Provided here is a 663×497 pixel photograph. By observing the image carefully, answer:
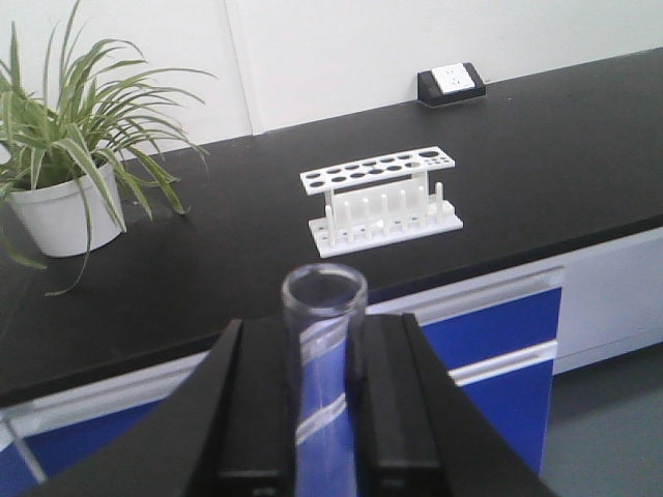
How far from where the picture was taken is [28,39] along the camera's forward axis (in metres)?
1.067

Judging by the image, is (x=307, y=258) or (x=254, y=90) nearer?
(x=307, y=258)

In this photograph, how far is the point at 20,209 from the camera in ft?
2.578

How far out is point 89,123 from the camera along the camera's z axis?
31.60 inches

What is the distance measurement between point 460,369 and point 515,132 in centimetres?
52.1

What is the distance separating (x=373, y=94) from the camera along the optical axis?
4.309 feet

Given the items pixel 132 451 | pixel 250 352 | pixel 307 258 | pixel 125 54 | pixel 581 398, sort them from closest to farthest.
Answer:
pixel 132 451 → pixel 250 352 → pixel 307 258 → pixel 125 54 → pixel 581 398

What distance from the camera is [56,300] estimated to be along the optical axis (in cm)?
72.8

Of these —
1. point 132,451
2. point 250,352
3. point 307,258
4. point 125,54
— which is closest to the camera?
point 132,451

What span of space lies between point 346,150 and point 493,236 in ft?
1.474

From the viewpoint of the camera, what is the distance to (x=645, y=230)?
2.373ft

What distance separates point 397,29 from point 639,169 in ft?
2.148

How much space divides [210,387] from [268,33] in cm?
119.8

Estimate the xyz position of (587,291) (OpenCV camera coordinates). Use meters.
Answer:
(0.676, 0.166, 1.304)

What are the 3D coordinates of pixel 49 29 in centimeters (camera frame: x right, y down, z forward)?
(-56.2, -40.8, 106.9)

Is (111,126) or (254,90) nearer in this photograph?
(111,126)

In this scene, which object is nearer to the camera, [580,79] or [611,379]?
[580,79]

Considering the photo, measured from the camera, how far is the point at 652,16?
141.7 cm

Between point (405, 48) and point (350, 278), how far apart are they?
128.2cm

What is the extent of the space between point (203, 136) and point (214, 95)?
0.338 ft

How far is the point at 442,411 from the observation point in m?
0.081

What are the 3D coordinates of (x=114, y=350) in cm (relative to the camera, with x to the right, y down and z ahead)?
(-24.8, 15.0, 62.0)

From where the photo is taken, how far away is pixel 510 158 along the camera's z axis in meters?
0.945
